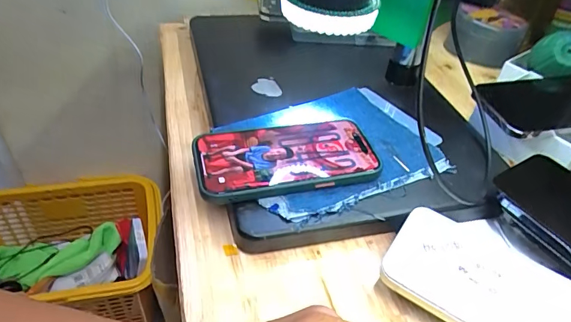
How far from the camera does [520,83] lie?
40.9cm

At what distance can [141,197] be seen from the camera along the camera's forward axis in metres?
0.83

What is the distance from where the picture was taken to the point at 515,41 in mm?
516

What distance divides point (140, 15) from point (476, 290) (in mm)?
548

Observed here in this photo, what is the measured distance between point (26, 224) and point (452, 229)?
798 mm

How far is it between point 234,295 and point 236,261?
26 millimetres

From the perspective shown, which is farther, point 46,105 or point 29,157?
point 29,157

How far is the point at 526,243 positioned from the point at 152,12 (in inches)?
20.29

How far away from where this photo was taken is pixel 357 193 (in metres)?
0.33

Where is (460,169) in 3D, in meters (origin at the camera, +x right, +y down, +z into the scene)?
(0.152, 0.007, 0.358)

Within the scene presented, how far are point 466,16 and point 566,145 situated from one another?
220mm

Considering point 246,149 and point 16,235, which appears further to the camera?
point 16,235

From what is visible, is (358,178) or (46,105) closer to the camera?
(358,178)

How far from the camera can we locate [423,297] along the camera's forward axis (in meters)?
0.27

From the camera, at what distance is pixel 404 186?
1.108ft

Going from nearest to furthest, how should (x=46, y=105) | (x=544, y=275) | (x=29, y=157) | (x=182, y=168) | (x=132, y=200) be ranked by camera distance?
1. (x=544, y=275)
2. (x=182, y=168)
3. (x=46, y=105)
4. (x=29, y=157)
5. (x=132, y=200)

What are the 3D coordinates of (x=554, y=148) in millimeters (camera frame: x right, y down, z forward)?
(237, -11, 364)

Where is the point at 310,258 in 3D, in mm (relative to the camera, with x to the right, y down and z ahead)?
(19, 73, 311)

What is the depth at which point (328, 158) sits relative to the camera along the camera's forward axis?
0.34 meters

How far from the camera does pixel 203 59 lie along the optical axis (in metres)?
0.68

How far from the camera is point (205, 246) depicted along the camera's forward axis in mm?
309

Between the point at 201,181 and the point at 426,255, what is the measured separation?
170 mm

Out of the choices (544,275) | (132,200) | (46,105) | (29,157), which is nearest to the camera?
(544,275)
